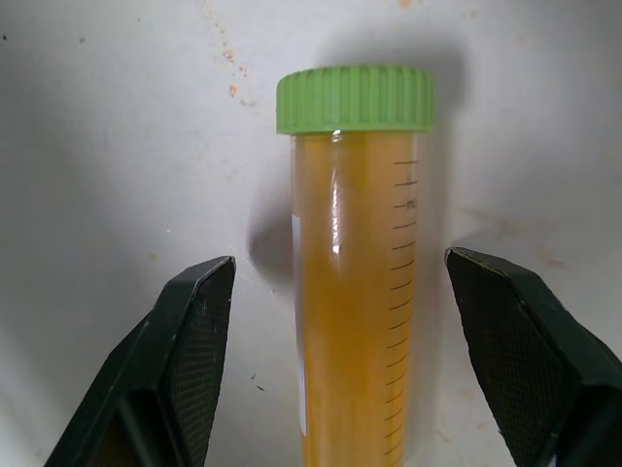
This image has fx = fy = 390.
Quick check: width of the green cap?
About 11 mm

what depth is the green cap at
About 71 mm

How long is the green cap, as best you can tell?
About 32 mm

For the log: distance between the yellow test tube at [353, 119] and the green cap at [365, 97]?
About 4 mm

